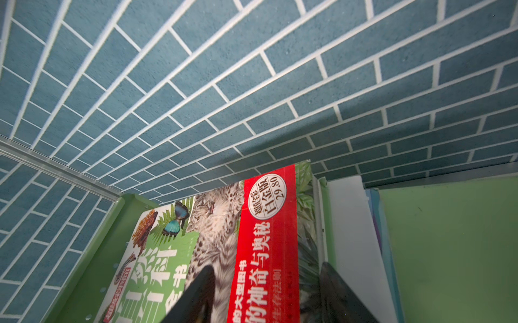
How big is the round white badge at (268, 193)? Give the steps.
Real size ≈ 3.5 cm
Opposite edges: (259, 219), (275, 174)
Size in pixels = √((275 - 259)² + (219 - 174)²) = 48 px
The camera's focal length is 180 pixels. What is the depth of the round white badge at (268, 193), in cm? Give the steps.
Distance from the camera = focal length · real size / size in pixels = 180 · 3.5 / 48 = 13.1 cm
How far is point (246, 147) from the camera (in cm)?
40.1
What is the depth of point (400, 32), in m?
0.215
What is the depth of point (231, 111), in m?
0.329
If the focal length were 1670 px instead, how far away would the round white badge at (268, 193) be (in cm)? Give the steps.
Distance from the camera = focal length · real size / size in pixels = 1670 · 3.5 / 48 = 121.8 cm
